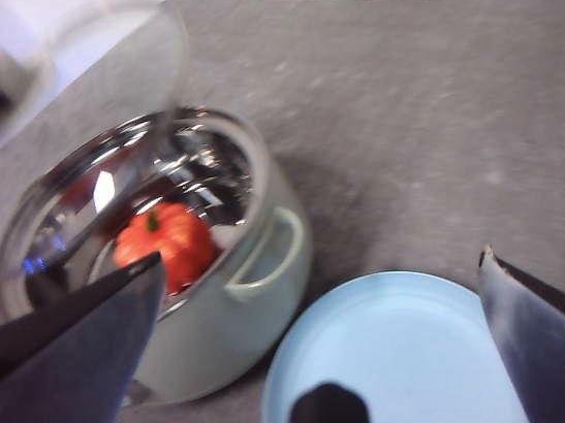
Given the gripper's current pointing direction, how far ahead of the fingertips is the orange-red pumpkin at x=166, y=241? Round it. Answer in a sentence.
The fingertips would draw level with the orange-red pumpkin at x=166, y=241 after a forward move of 22 centimeters.
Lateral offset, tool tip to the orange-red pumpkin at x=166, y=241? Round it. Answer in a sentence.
Measured sideways from the fingers, the position of the orange-red pumpkin at x=166, y=241 is 13 centimeters to the left.
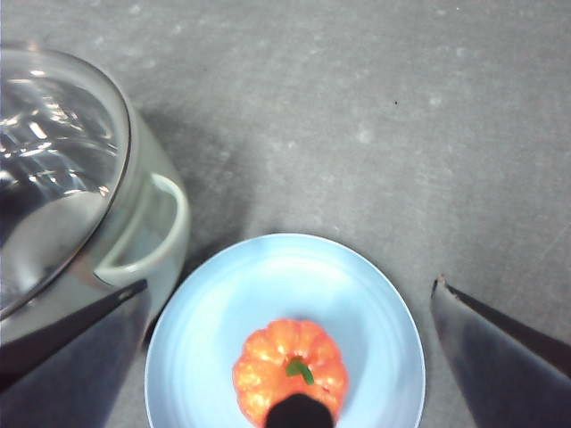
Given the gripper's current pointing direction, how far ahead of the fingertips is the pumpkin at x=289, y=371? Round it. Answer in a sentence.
The fingertips would draw level with the pumpkin at x=289, y=371 after a forward move of 9 centimeters.
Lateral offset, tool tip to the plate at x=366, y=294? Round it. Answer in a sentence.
Measured sideways from the fingers, the position of the plate at x=366, y=294 is 6 centimeters to the right.
